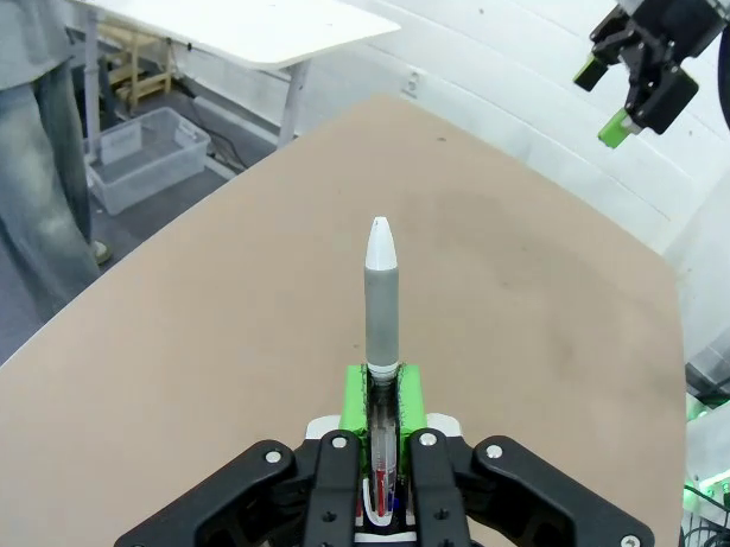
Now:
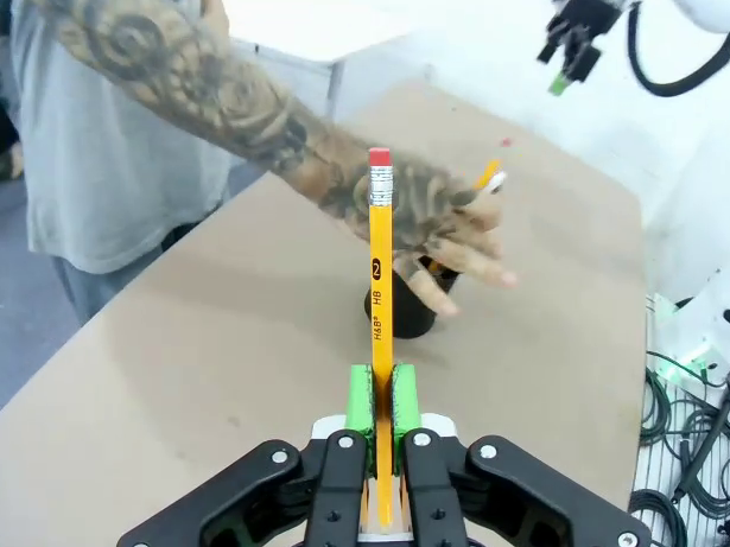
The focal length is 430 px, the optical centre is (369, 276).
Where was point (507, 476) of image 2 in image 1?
on the gripper
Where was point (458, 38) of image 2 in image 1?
[452, 42]
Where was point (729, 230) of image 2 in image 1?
out of view
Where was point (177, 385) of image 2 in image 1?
out of view
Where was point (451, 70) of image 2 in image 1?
[441, 79]
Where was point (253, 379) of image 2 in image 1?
out of view
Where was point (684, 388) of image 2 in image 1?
[700, 514]
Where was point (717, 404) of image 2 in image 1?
out of view
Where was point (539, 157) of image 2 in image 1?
[557, 215]
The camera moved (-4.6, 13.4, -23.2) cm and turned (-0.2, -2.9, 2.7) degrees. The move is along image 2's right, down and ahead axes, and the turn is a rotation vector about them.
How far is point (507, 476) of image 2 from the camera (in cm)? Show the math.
In image 1: it moves with the camera, so can't triangulate
Depth by eye ≈ 8.6 cm
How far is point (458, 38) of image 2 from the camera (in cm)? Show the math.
In image 1: (452, 42)
Lens distortion: too large to triangulate
Depth by eye ≈ 160.7 cm
